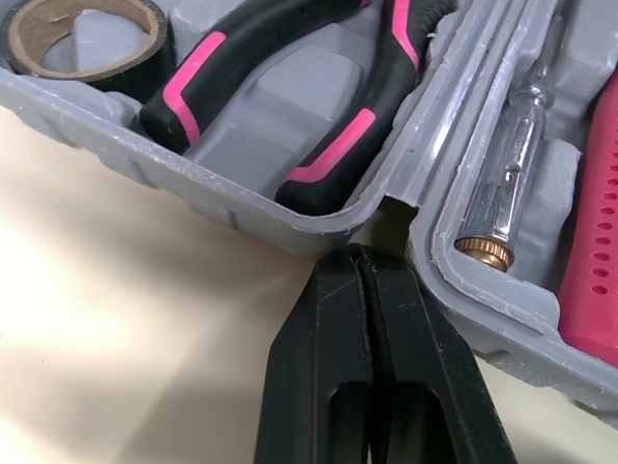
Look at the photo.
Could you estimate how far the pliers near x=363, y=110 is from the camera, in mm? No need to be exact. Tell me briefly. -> About 100 millimeters from the camera.
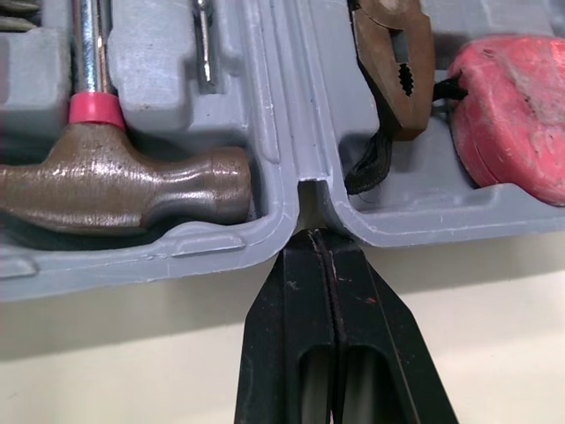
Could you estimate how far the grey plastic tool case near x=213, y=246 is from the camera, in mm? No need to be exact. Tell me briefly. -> About 77 millimeters from the camera.
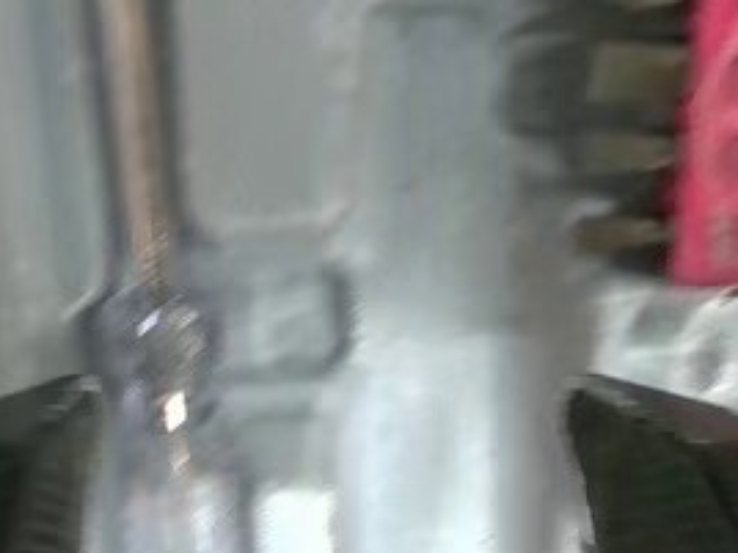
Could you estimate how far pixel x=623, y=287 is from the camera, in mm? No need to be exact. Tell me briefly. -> About 109 millimeters from the camera.
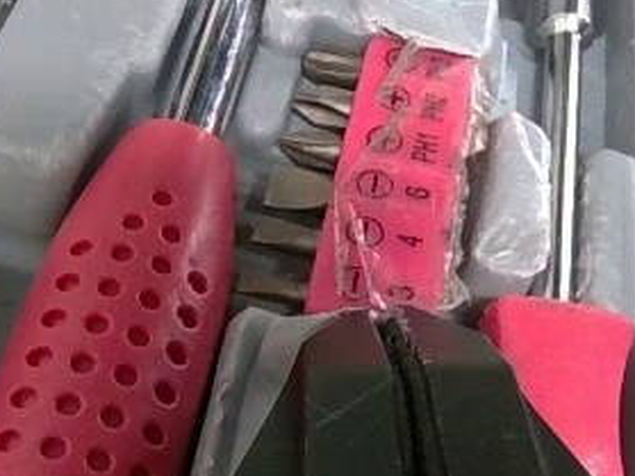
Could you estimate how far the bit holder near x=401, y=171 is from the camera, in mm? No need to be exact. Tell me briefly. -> About 126 millimeters from the camera.
